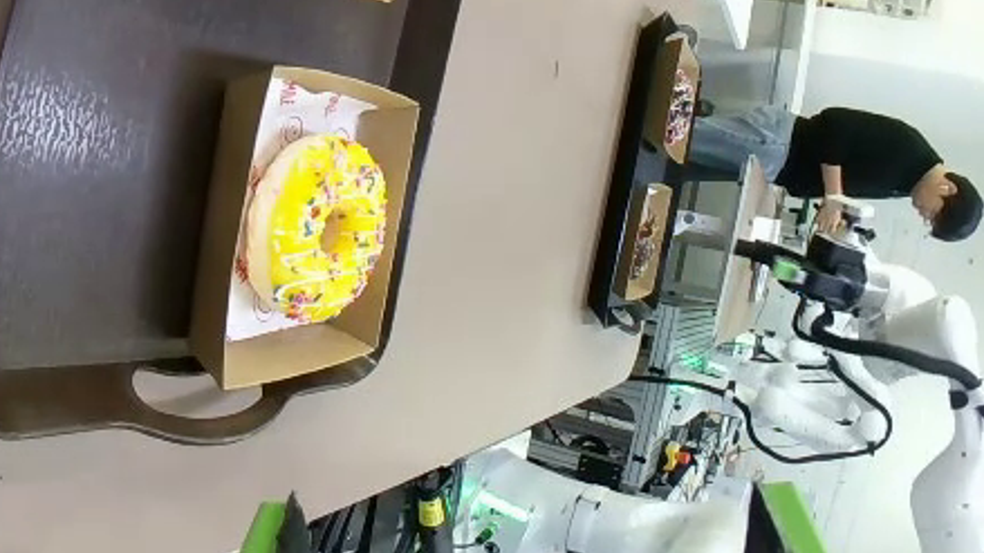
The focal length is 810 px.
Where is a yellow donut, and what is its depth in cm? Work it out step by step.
Position in the image: (319, 202)
Edge pixels: (314, 135), (314, 321)
Size in the image = 321 - 135 = 186 px
Physical size ≈ 9.3 cm
Depth = focal length × physical size / size in the image = 810 × 9.3 / 186 = 40.5 cm
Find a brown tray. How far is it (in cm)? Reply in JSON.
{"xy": [149, 1], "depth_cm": 29.2}
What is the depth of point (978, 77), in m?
4.121
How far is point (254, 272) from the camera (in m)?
0.354
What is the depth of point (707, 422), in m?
2.923
